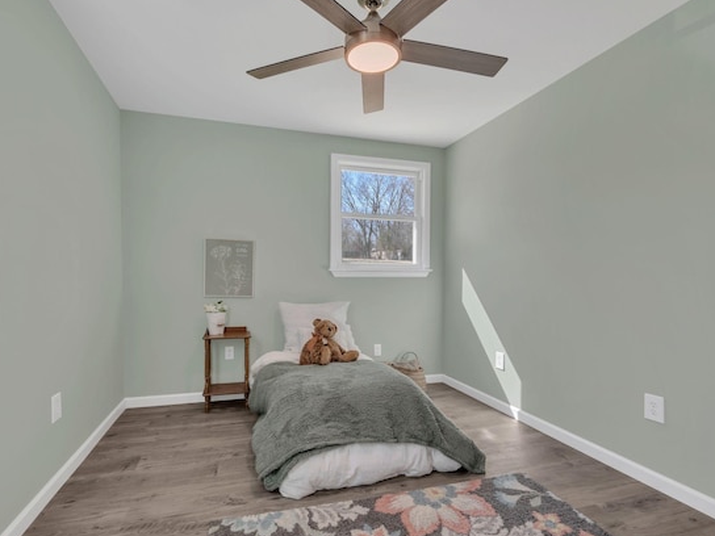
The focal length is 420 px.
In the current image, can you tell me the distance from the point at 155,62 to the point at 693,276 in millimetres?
3405

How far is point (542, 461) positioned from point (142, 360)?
323 cm

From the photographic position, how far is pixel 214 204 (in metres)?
3.88

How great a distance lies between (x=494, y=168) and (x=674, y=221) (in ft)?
5.65

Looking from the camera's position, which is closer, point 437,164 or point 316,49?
point 316,49

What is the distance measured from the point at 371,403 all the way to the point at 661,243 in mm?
1830

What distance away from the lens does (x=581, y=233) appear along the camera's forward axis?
2773 millimetres

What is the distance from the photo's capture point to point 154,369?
3.75 meters

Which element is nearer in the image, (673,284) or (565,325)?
(673,284)

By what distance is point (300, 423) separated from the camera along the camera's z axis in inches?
91.5

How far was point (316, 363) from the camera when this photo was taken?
10.6 ft

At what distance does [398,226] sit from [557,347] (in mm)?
2083

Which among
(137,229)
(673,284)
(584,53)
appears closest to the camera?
(673,284)

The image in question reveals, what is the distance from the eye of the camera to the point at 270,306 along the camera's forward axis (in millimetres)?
3991

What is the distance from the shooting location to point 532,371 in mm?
3196

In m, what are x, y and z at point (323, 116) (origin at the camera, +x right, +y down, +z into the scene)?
(-0.29, -1.31, 3.67)

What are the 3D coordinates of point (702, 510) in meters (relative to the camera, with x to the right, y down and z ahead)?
(1.68, 1.18, 2.01)

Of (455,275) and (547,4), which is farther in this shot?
(455,275)

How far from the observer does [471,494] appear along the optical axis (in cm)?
218

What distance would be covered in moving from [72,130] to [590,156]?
3200mm

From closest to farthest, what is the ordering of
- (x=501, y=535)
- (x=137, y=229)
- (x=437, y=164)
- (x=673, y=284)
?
(x=501, y=535) → (x=673, y=284) → (x=137, y=229) → (x=437, y=164)

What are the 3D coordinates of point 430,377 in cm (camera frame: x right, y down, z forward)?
(78, 117, 449)

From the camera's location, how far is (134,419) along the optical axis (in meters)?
3.42
